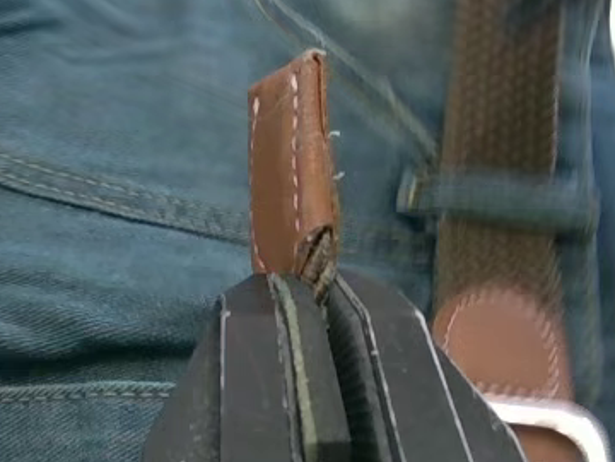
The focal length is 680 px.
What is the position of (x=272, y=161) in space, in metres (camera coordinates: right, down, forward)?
(-0.005, -0.010, 0.102)

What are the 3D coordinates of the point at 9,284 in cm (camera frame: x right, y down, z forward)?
(-7.4, 1.3, 16.1)

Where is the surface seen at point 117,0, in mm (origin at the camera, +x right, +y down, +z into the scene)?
(-68, -82, 239)

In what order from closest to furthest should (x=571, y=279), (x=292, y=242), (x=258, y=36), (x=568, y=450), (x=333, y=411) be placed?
(x=333, y=411) < (x=292, y=242) < (x=568, y=450) < (x=571, y=279) < (x=258, y=36)

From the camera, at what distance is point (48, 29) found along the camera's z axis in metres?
0.218

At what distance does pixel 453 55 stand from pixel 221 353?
0.559 feet

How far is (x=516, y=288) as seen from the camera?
0.576ft

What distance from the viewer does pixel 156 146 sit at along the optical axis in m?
0.207

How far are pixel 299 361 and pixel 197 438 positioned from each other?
0.045ft

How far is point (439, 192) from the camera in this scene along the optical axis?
0.193 metres

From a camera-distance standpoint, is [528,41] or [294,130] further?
[528,41]

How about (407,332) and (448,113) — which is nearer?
(407,332)

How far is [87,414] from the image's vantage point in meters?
0.143

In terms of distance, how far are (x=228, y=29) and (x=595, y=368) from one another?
16.5 centimetres

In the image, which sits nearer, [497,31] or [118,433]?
[118,433]

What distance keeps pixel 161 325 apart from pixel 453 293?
0.074 meters

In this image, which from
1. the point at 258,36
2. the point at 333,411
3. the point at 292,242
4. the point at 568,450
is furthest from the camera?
the point at 258,36

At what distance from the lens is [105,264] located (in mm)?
172

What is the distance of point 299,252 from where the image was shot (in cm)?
8.9

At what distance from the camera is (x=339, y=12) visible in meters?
0.253

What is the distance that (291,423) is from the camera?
0.203ft

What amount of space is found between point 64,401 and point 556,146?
0.495 ft

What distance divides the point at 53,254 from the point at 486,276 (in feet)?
0.368
